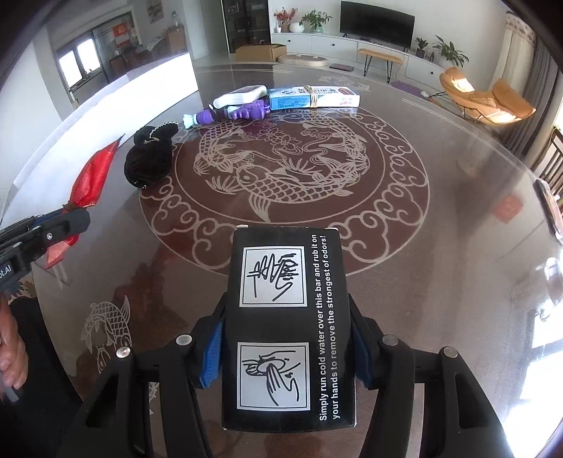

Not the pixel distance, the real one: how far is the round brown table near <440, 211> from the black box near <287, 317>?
0.189 meters
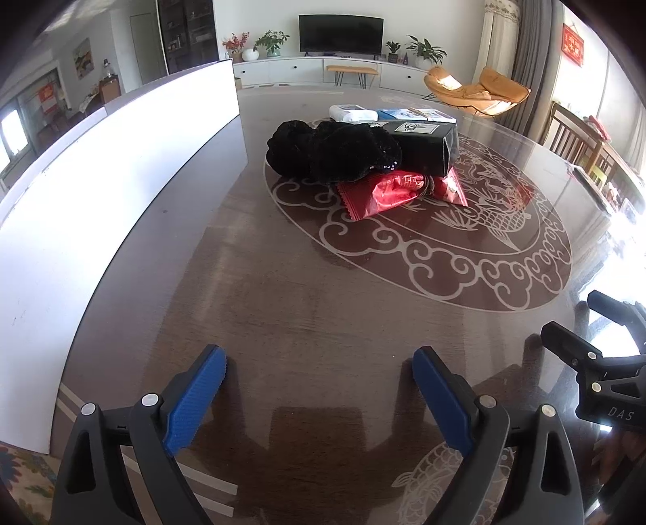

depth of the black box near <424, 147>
0.157 meters
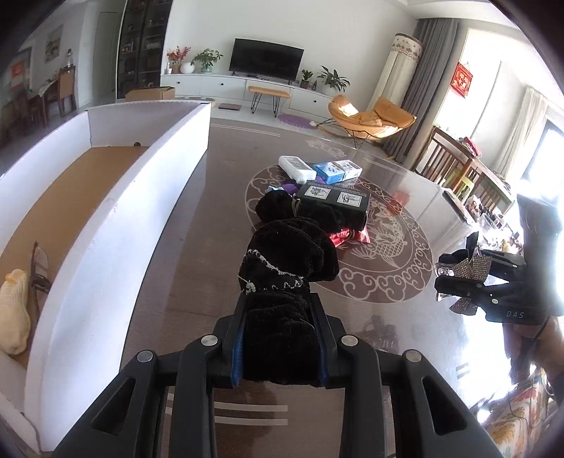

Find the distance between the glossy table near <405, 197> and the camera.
0.494 meters
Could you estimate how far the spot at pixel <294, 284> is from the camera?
0.115 meters
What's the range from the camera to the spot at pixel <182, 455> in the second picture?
0.093 meters
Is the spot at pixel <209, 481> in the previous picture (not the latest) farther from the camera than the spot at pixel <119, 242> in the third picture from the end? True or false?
false
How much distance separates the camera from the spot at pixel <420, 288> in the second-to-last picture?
0.149 meters
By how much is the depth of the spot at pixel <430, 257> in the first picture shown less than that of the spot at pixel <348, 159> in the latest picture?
0.398 meters
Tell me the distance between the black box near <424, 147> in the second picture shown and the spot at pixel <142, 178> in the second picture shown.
0.252 meters
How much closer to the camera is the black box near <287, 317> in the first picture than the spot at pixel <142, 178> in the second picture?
0.092 meters
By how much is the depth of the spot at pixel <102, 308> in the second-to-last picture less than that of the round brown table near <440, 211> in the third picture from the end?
0.037 meters
